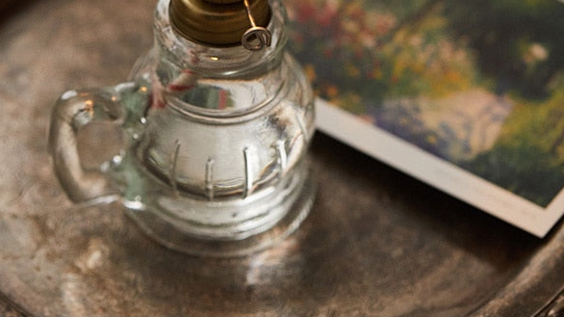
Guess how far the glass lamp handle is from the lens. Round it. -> It's 24 in away.
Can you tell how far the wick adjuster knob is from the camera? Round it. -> I'd estimate 22 in.
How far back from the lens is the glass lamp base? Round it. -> Estimated at 24 in.
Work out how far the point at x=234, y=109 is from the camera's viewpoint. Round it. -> The point at x=234, y=109 sits about 23 in away.
